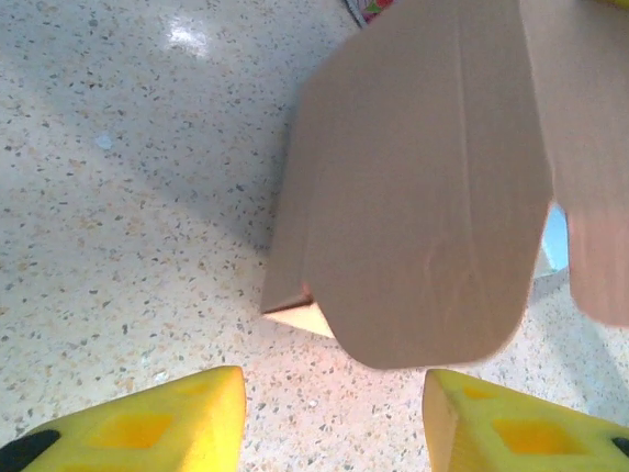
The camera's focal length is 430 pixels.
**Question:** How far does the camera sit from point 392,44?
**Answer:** about 18.4 cm

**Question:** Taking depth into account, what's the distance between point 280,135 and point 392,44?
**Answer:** about 10.8 cm

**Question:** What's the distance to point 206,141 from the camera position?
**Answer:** about 24.8 cm

